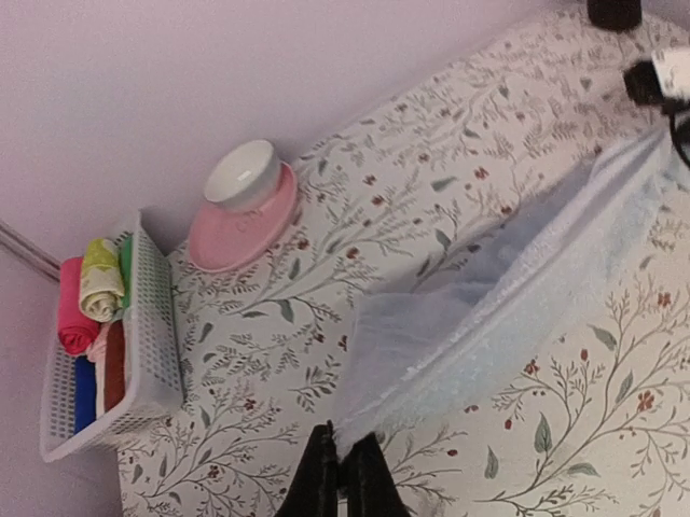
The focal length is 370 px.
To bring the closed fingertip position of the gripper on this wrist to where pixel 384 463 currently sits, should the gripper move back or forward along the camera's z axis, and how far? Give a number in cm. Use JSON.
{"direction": "back", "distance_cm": 2.2}

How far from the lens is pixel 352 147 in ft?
1.689

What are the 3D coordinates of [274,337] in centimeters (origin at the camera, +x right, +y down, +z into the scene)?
(-7.5, 9.4, 39.7)

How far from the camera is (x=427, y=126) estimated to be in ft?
1.529

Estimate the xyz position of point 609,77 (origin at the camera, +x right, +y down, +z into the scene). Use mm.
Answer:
(362, -238, 366)

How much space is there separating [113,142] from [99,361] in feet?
1.040

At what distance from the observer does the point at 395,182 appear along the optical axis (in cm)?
43.8

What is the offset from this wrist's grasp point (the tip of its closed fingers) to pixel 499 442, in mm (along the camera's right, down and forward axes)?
(122, 95, 148)

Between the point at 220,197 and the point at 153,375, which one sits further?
the point at 220,197

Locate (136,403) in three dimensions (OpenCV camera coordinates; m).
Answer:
(-0.207, 0.152, 0.311)

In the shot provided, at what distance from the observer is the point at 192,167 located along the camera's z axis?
0.530 m

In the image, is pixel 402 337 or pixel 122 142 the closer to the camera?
pixel 402 337

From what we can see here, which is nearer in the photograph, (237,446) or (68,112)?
(237,446)

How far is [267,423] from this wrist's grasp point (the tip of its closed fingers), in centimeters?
28.6

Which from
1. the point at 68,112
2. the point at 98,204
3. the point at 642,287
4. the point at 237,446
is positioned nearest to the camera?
the point at 642,287

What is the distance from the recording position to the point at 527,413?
0.799 feet

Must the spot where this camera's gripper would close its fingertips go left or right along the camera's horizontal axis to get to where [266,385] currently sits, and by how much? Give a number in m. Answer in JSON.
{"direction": "left", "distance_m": 0.080}

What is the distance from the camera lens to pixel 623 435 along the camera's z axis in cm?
19.6

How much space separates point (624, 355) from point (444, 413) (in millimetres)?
157

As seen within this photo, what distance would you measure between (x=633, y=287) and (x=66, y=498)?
72.1cm

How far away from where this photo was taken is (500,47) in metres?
0.495

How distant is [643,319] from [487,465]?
175 mm

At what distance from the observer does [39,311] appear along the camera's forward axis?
0.481 m

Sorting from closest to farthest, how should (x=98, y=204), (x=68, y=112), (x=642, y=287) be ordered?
(x=642, y=287)
(x=68, y=112)
(x=98, y=204)

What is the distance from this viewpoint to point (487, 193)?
1.209ft

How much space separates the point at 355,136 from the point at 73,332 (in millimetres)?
502

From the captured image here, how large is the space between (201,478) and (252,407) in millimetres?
110
